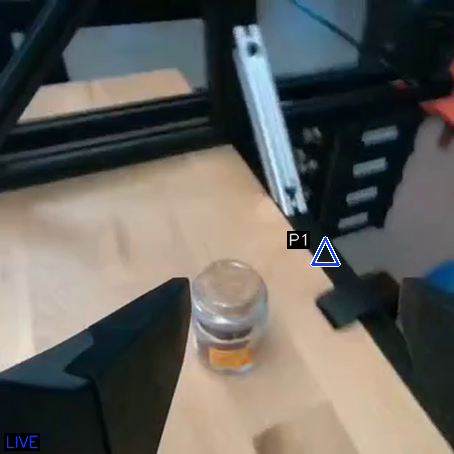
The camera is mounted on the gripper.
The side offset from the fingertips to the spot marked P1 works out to 4.0 cm right.
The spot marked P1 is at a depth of 29.8 cm.
